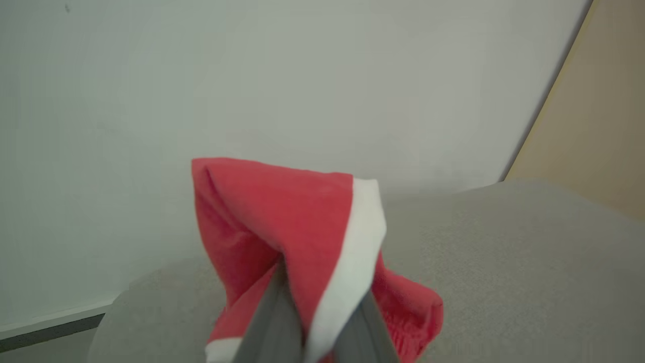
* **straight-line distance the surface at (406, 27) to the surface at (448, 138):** 327 mm.
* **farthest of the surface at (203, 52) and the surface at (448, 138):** The surface at (448, 138).
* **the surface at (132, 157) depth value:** 385 mm.
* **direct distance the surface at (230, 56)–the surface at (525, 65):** 777 mm.
